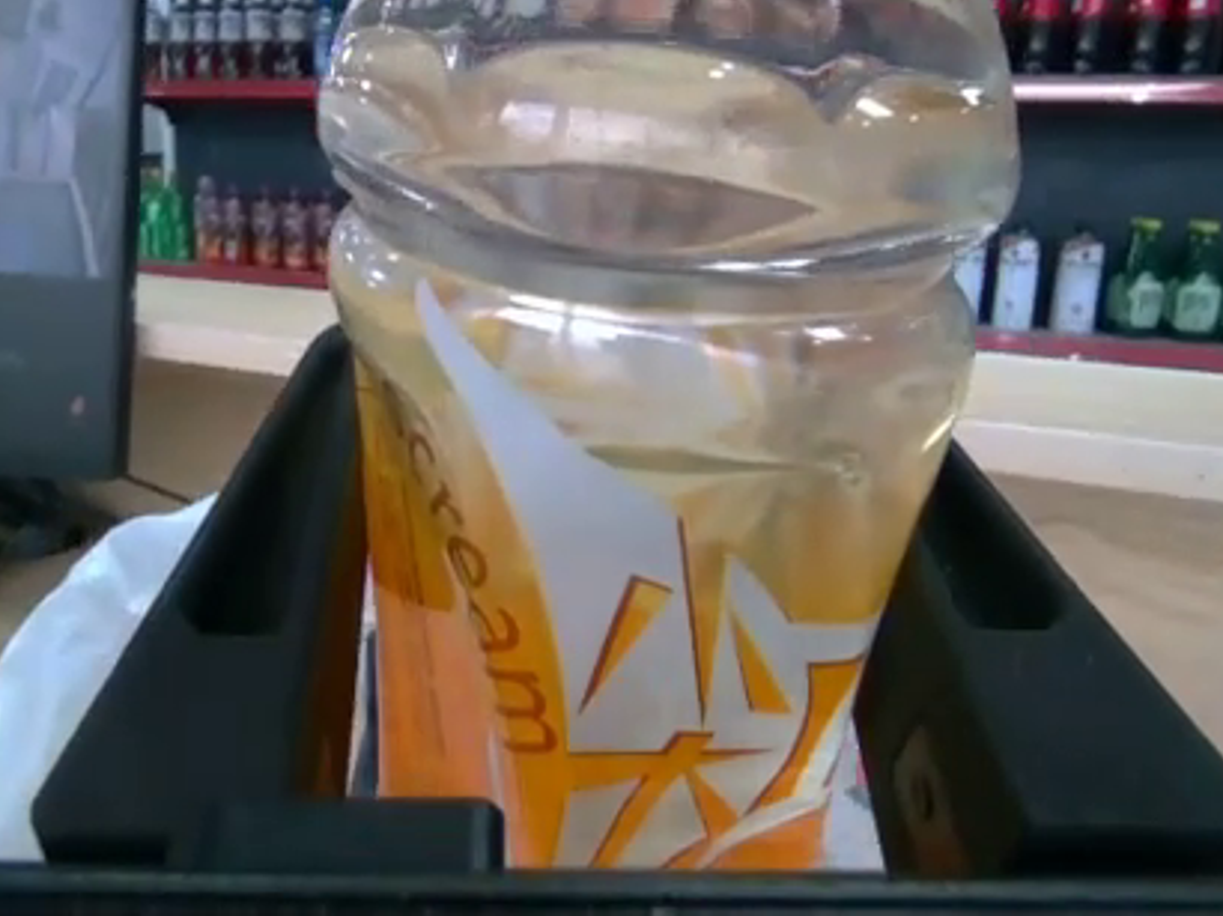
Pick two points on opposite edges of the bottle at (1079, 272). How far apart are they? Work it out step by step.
Real span ≈ 17.4 cm
Opposite edges: (1071, 333), (1085, 230)
Span in the image = √((1085 − 1071)² + (333 − 230)²) = 104 px
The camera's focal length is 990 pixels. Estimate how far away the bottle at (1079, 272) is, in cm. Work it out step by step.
Depth = focal length × real span / span in the image = 990 × 17.4 / 104 = 165.6 cm
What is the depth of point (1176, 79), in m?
1.47
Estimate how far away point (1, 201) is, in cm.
43.5
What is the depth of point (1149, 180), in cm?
171.0
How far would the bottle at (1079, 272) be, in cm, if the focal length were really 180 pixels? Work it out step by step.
Depth = focal length × real span / span in the image = 180 × 17.4 / 104 = 30.1 cm
